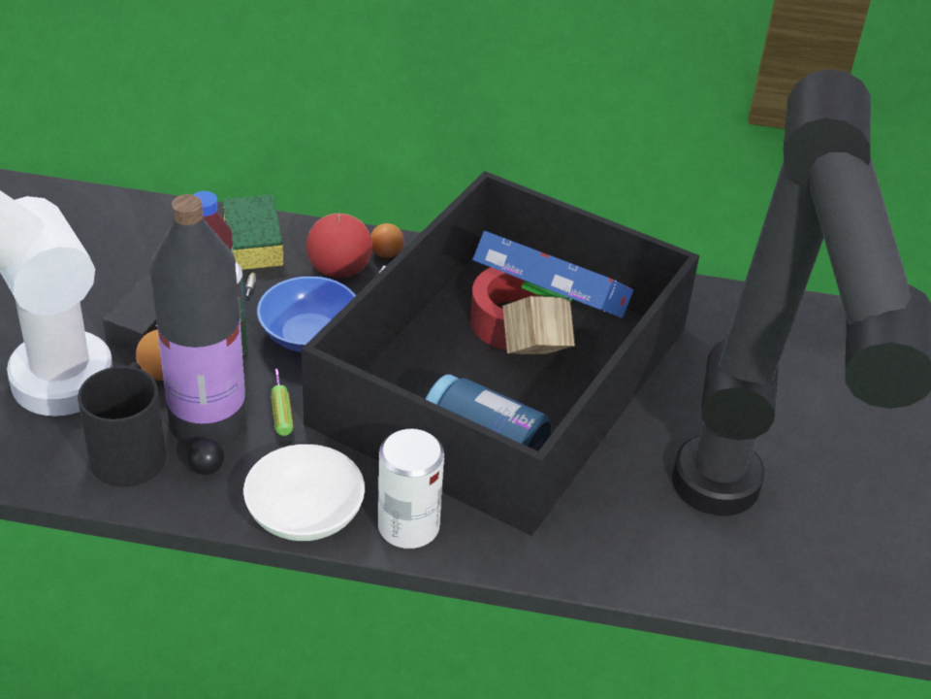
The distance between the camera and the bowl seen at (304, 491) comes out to 5 feet.
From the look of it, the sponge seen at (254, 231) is 6 feet from the camera.
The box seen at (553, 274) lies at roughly 5 feet from the camera.
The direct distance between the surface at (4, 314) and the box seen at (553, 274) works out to 2 feet.
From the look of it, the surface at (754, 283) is 5 feet from the camera.
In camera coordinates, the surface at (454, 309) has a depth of 6 feet.
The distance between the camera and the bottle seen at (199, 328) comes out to 5 feet.
